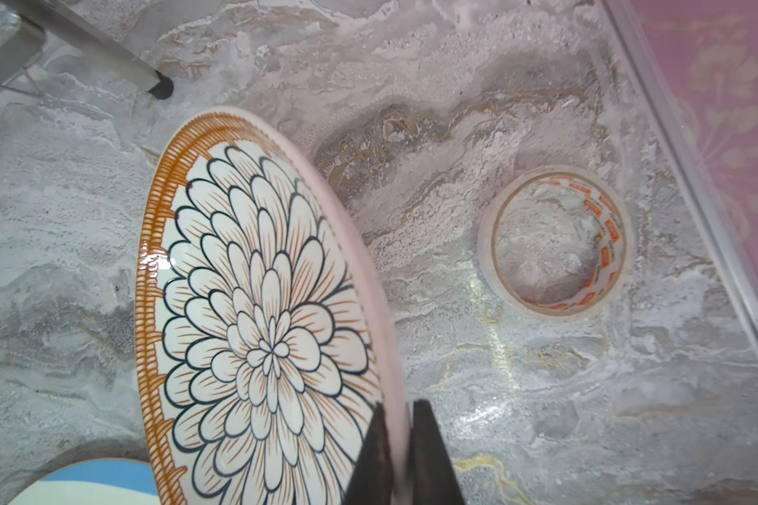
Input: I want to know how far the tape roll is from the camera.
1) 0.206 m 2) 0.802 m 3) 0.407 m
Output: 1)
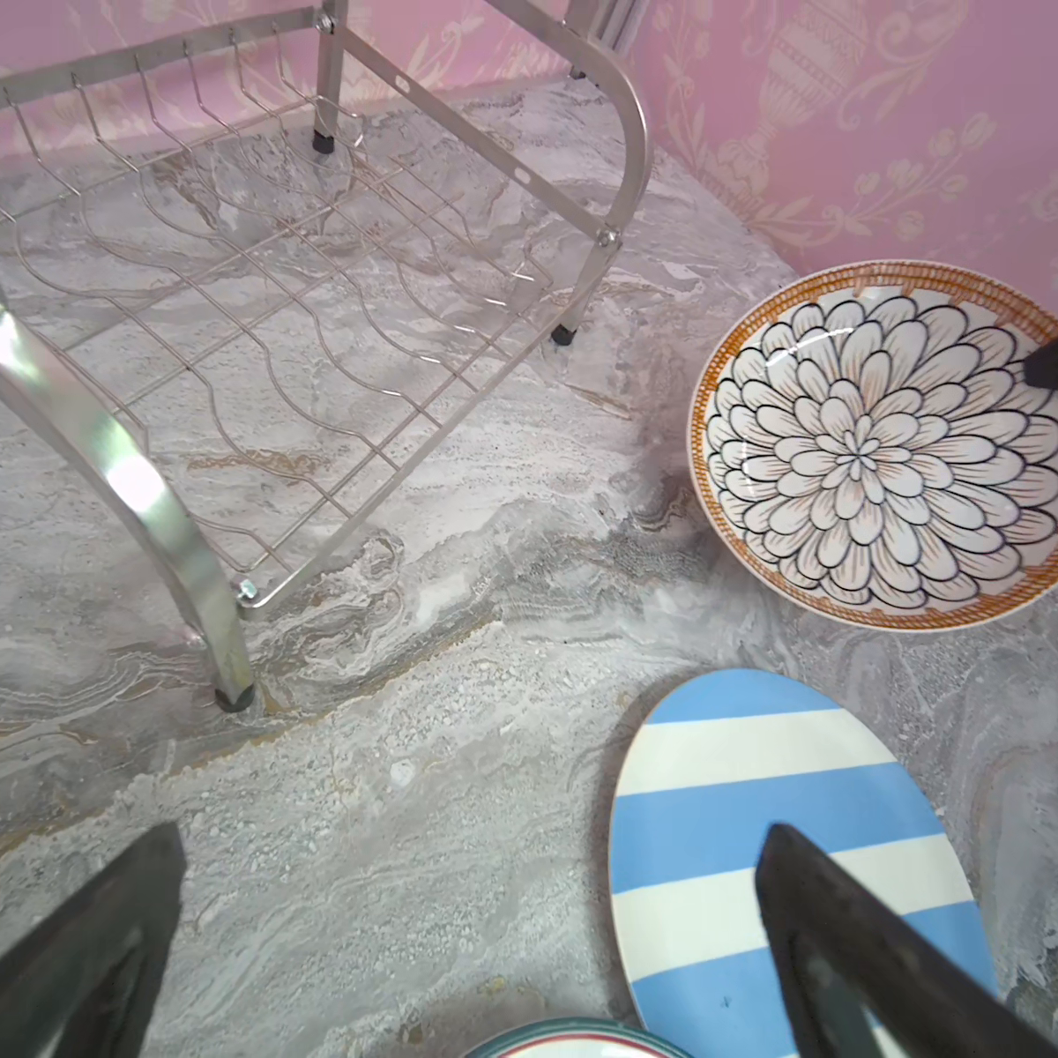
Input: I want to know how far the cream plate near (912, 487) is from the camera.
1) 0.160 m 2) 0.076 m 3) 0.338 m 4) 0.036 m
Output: 3)
